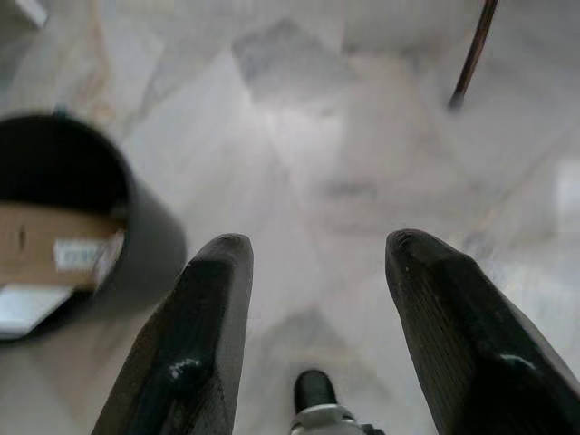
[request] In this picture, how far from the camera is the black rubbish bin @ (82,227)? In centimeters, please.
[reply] 60.2
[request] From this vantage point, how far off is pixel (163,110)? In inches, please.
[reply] 33.0
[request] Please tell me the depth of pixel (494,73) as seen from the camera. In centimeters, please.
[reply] 83.2
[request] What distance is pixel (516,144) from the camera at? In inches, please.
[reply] 31.0
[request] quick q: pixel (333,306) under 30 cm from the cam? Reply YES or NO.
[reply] NO.
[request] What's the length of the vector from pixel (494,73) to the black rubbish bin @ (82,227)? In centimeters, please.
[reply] 90.3
